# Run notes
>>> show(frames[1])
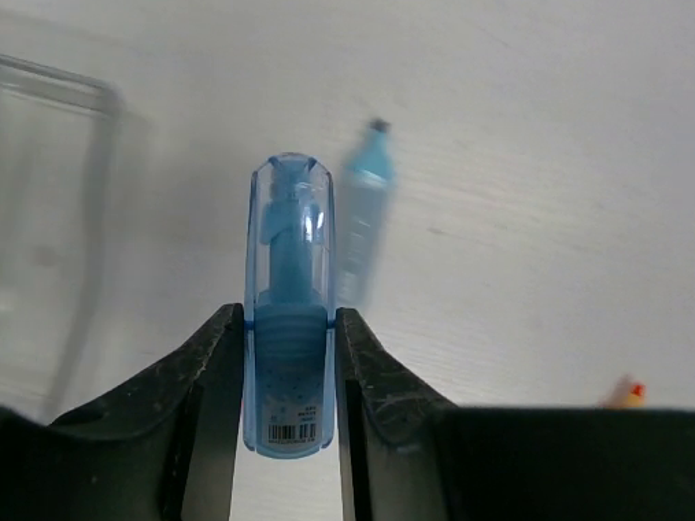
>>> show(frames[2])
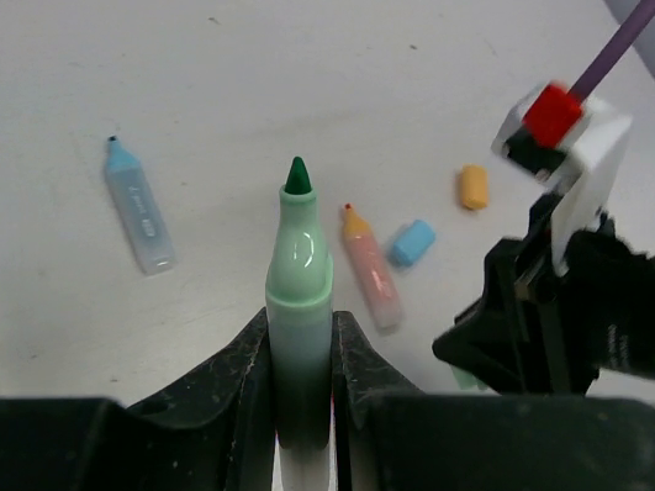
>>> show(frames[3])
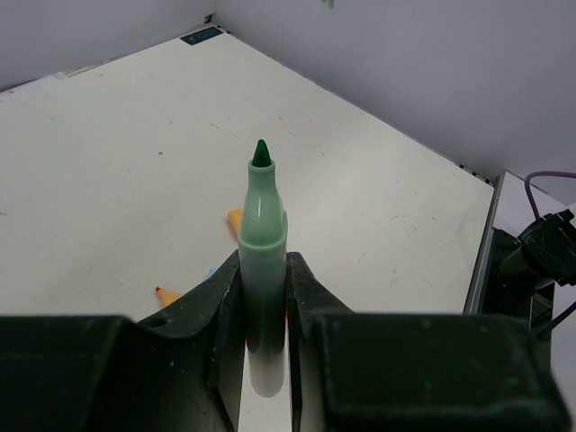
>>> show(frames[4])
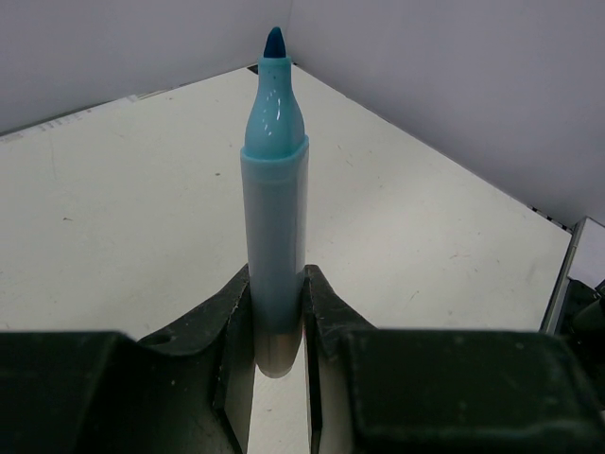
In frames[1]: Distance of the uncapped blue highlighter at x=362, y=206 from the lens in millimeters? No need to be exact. 250 millimetres
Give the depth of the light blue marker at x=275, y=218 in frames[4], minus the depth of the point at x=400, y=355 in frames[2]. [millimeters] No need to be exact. -278 millimetres
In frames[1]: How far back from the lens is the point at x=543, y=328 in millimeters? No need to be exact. 271 millimetres
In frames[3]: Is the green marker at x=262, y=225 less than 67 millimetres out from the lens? no
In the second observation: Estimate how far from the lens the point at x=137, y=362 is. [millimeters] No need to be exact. 302 millimetres
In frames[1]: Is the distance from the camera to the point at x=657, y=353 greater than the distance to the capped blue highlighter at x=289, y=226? yes
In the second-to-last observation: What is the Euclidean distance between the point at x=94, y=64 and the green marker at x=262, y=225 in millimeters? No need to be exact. 687 millimetres
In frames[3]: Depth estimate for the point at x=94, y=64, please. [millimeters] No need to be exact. 631 millimetres
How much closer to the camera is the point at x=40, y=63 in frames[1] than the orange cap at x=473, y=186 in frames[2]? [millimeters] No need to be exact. 214 millimetres
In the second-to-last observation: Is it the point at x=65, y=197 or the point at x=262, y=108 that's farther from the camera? the point at x=262, y=108
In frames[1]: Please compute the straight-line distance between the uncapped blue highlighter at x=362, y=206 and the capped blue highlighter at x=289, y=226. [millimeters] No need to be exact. 119 millimetres
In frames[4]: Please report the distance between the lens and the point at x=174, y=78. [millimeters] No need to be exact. 711 millimetres
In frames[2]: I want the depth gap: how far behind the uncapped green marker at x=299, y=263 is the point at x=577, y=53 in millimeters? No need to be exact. 528 millimetres
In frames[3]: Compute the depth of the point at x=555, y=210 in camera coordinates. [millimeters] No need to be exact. 685 millimetres
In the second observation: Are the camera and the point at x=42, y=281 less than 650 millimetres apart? yes
